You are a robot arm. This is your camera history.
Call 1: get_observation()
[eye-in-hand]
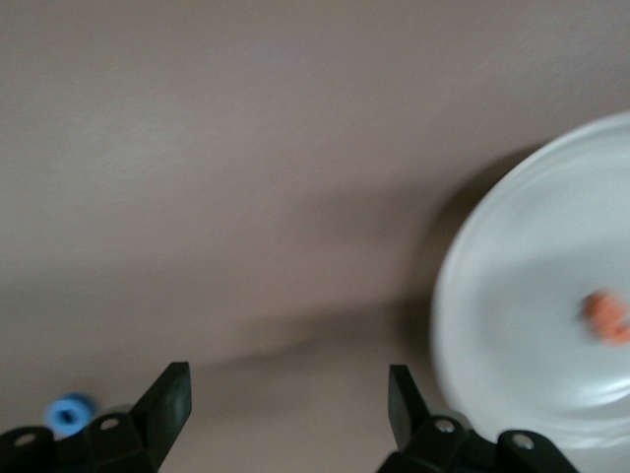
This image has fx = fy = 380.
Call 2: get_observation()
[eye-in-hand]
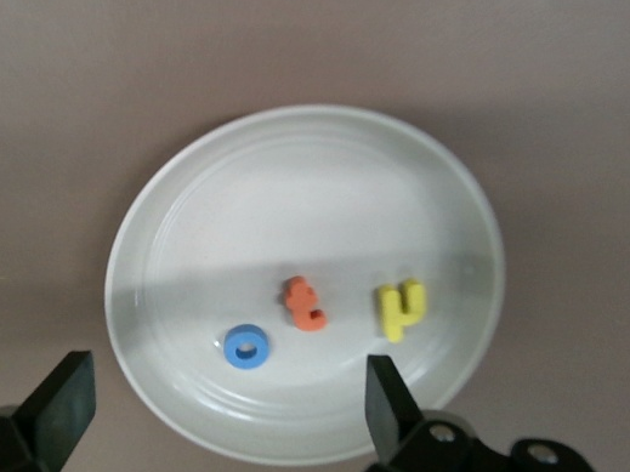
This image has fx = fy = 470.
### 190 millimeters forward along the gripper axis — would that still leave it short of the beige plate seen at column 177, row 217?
No.

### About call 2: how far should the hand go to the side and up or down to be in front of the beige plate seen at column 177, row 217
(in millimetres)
That's 32 millimeters left and 40 millimeters up.

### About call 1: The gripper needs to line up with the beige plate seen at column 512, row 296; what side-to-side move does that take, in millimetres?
Something like 120 millimeters right.

